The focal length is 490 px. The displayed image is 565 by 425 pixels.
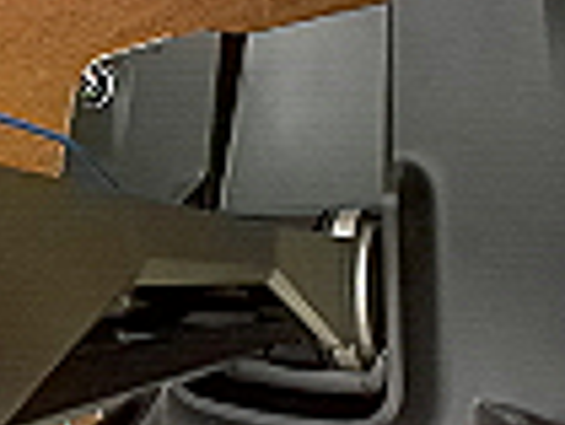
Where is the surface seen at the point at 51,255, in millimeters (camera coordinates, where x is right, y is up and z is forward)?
(-63, -12, 129)

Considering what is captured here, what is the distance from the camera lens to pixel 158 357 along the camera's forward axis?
0.695 feet

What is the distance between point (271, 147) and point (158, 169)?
13.0 cm

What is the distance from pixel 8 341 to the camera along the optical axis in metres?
0.117

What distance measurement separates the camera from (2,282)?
0.380ft

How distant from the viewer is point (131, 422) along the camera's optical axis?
115 millimetres

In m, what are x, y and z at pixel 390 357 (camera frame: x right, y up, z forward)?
(0.078, -0.107, 0.366)

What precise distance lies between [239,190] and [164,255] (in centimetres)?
34.8

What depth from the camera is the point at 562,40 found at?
0.405 m

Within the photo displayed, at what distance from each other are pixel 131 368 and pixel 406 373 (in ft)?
0.813

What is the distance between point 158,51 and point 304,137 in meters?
0.221

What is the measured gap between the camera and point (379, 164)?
46.5cm

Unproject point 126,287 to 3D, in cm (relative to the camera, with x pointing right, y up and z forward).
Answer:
(-5.2, -2.5, 15.9)

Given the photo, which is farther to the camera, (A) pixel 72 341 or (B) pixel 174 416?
(B) pixel 174 416

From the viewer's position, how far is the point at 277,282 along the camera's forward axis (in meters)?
0.275

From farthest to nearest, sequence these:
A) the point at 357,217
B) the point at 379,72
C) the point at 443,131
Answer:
the point at 379,72
the point at 443,131
the point at 357,217

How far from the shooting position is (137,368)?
7.69 inches

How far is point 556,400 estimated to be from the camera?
0.359 m

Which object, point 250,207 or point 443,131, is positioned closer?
point 443,131

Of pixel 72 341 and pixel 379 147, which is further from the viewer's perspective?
pixel 379 147

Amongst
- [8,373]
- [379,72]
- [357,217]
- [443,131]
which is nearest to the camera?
[8,373]

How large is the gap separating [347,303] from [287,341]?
5.0 centimetres

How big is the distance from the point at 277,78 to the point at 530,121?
0.266 metres
